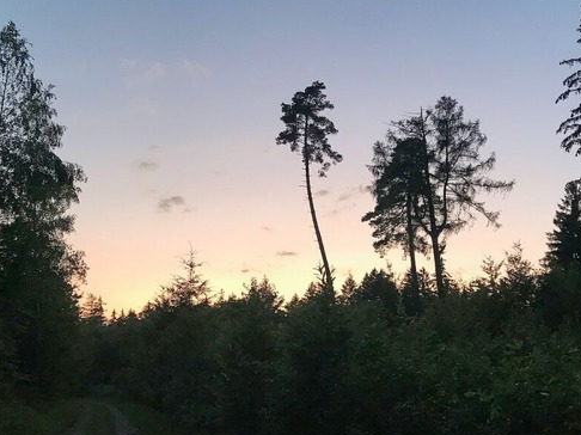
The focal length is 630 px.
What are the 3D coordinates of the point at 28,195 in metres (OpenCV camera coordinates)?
(-10.32, -0.85, 25.55)

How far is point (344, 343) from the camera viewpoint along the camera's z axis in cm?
1325

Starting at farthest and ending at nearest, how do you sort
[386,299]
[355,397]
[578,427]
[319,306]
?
[386,299] > [319,306] > [355,397] > [578,427]

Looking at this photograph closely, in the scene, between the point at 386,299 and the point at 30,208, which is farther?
the point at 386,299

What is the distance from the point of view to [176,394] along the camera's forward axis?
28.1 meters

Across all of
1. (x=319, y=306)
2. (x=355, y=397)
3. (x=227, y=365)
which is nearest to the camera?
(x=355, y=397)

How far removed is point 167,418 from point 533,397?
2516cm

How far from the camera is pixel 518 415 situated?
307 inches

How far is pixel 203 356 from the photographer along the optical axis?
26.9m

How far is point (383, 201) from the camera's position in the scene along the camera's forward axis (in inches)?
1411

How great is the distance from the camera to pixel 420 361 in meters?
11.0

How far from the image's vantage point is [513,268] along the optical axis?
24.8 meters

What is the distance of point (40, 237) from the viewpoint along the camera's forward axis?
82.1 ft

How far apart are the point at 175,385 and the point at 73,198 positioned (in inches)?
414

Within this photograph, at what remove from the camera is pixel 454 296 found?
72.0 ft

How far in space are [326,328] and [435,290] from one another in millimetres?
20404

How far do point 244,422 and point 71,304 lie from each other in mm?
29879

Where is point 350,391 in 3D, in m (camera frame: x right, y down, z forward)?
(1.17, 3.36, 12.07)

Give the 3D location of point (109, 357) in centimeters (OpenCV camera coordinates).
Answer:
(-2104, 1638, 7429)

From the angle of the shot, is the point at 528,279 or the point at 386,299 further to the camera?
the point at 386,299

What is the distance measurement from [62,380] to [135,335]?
5344 mm

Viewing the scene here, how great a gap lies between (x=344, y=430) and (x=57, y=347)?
33600 millimetres

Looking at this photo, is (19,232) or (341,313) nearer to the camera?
(341,313)
